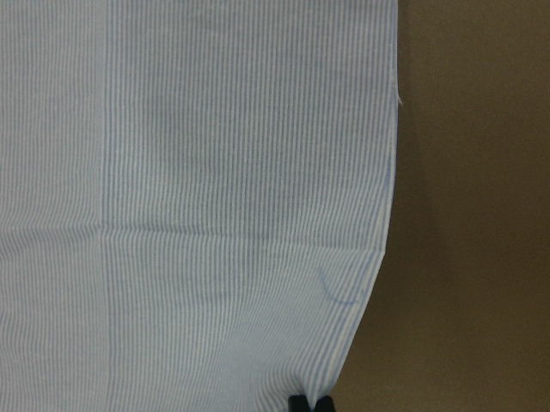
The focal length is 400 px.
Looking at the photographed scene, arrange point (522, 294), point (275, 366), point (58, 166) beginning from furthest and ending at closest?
point (58, 166) → point (522, 294) → point (275, 366)

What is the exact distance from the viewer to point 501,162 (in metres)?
0.195

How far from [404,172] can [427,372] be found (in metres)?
0.104

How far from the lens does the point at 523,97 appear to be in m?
0.192

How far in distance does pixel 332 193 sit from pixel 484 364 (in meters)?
0.116

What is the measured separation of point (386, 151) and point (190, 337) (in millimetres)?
145

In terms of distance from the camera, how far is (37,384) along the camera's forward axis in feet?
0.762

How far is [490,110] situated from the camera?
7.66 inches

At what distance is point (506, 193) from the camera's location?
0.641ft

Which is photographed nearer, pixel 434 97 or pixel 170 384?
pixel 434 97

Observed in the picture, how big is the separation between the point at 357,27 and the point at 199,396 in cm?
21.4

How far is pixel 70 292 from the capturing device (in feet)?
0.736

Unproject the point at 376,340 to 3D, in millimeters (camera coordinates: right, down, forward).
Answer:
(53, 71, 208)

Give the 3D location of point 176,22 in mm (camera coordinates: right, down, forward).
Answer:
(-52, -95, 206)

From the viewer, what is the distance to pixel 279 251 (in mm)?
209

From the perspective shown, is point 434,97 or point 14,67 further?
point 14,67

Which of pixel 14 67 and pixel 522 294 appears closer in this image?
pixel 522 294

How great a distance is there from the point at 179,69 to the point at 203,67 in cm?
1.3

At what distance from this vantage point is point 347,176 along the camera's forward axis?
0.669ft

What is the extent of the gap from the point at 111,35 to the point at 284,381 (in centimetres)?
19.1

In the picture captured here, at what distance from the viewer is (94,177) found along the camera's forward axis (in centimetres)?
21.7

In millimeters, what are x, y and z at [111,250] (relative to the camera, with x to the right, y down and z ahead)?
(-90, 25, 218)

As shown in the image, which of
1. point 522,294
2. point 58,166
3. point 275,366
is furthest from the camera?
point 58,166
